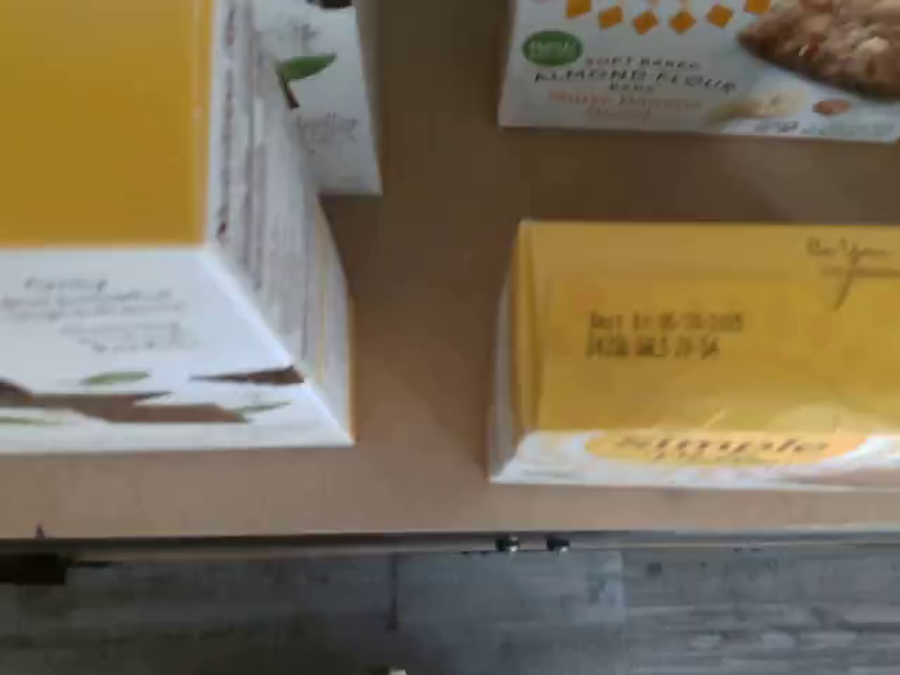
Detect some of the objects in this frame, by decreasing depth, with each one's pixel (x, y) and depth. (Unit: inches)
1. yellow and white box: [640, 65]; 11.2 in
2. yellow and white box: [322, 51]; 8.9 in
3. yellow and white box: [648, 355]; 6.6 in
4. yellow and white box: [172, 277]; 4.6 in

